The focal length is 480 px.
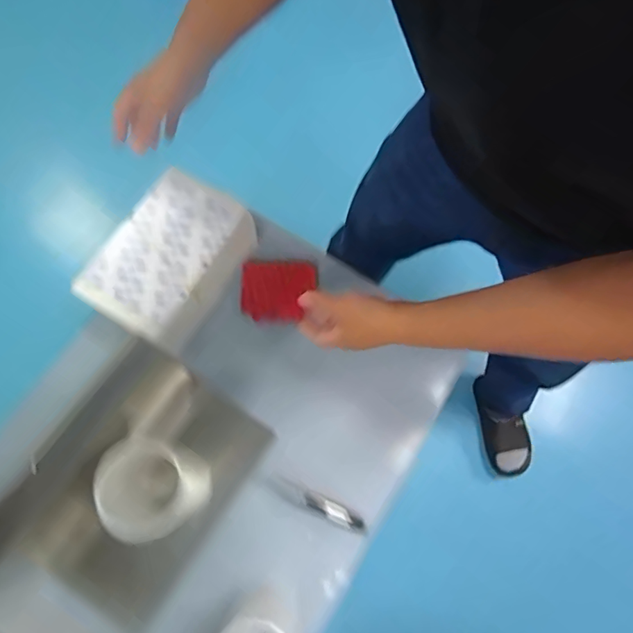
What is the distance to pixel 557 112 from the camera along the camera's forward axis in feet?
1.23

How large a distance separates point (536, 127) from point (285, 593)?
1.887 ft

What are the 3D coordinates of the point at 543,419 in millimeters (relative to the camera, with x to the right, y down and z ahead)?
(804, 366, 1713)

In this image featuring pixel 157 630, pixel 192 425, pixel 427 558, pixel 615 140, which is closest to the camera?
pixel 615 140

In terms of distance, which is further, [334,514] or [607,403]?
[607,403]

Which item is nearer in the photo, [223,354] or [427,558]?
[223,354]

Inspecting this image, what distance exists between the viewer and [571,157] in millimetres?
369

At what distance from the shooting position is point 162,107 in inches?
22.11

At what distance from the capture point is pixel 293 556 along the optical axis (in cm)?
61.6

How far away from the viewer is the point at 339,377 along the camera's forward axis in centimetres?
68.1

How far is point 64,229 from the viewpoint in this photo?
7.099 feet

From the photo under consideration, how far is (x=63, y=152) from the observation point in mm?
2190

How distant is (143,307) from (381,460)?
36.5 centimetres

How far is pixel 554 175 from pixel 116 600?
2.194 feet

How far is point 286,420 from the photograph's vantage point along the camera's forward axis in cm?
66.8

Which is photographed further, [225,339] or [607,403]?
[607,403]

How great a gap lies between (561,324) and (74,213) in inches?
90.71

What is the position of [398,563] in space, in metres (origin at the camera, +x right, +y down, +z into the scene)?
(0.259, 0.778, 1.518)

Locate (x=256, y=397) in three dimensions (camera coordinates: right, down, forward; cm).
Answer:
(-8.5, 11.4, 68.1)

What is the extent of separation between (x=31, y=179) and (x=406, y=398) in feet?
6.75

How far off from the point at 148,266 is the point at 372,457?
38.1 centimetres

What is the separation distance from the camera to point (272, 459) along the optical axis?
0.66 m

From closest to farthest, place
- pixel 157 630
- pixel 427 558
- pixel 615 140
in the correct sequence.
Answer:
pixel 615 140 → pixel 157 630 → pixel 427 558
